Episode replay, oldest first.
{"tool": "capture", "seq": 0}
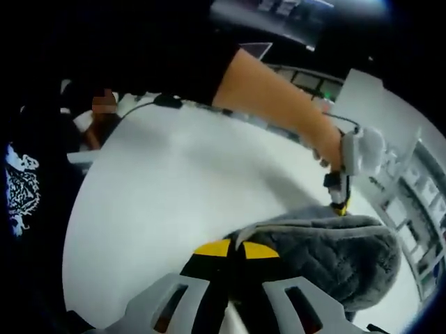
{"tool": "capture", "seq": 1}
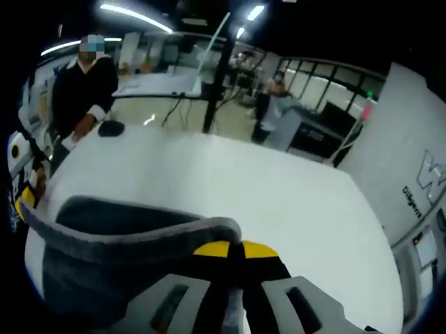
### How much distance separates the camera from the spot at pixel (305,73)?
3.664 m.

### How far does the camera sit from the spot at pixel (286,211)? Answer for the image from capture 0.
0.215 m.

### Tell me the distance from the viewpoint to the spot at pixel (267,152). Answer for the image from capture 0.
0.418 m.

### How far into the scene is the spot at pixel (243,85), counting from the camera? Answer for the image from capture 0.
0.151 m.

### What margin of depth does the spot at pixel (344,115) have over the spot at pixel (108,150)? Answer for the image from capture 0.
1.769 m.

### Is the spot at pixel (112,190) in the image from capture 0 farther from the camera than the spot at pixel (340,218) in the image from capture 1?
No.

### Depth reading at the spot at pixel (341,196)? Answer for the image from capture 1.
0.445 m.

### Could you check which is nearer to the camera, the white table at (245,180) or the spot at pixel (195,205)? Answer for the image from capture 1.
The spot at pixel (195,205).

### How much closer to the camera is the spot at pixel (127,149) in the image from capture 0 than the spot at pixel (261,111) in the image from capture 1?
2.318 m.

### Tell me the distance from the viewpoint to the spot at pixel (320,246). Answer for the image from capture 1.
0.262 m.

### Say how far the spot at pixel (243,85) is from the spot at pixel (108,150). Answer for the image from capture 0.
0.204 m.

